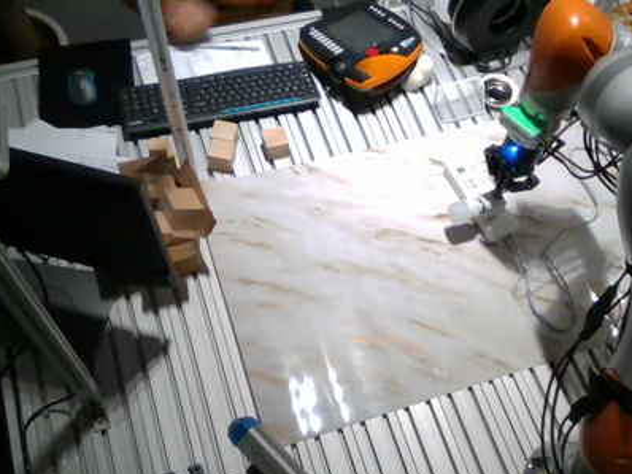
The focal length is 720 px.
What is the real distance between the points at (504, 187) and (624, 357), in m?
0.57
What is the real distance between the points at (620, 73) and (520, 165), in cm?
40.6
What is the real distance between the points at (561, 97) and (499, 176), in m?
0.26
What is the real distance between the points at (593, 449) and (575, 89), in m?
0.58
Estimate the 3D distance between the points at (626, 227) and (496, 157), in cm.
57.7
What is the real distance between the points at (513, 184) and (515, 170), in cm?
4.7
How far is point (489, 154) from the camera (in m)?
1.42
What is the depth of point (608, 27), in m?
1.12
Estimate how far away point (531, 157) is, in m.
1.34
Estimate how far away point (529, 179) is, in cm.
139.3
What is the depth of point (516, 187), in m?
1.42
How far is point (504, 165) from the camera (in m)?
1.40
